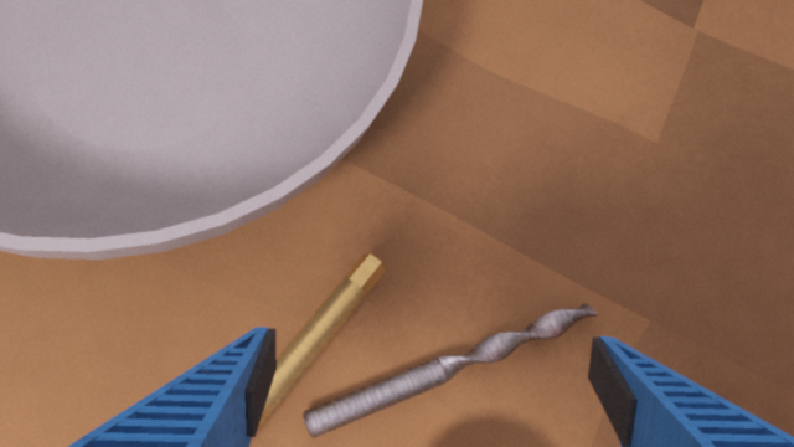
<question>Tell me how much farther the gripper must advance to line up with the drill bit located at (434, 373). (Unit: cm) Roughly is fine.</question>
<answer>~4 centimetres</answer>
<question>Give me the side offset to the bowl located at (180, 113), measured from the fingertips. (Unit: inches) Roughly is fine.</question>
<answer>3 inches left</answer>
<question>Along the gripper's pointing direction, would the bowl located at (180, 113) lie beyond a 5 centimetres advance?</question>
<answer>yep</answer>
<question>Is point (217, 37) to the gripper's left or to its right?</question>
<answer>left</answer>
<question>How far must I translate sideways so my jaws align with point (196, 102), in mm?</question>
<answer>68 millimetres left</answer>
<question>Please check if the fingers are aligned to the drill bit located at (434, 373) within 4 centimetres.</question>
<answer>yep</answer>
